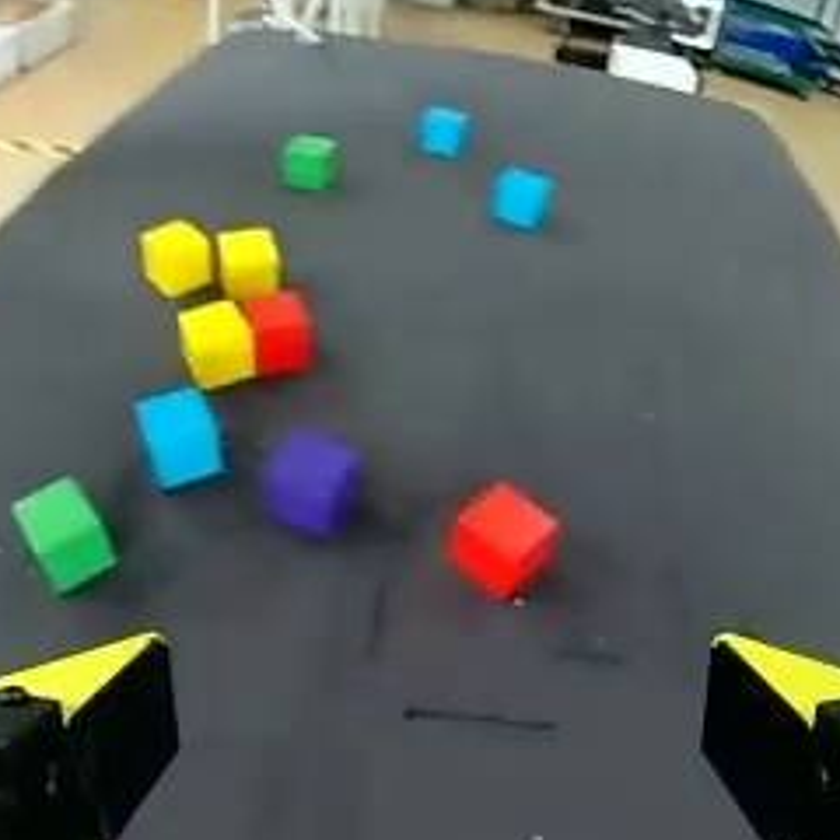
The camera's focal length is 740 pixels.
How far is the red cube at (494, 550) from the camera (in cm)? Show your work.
Real span ≈ 4.2 cm
Edges: (470, 583), (531, 502)
Span in the image = √((531 − 470)² + (583 − 502)²) = 101 px
Distance = focal length × real span ÷ span in the image = 740 × 4.2 ÷ 101 = 30.8 cm
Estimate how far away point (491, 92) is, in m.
0.737
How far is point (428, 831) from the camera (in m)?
0.219
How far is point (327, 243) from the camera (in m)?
0.481
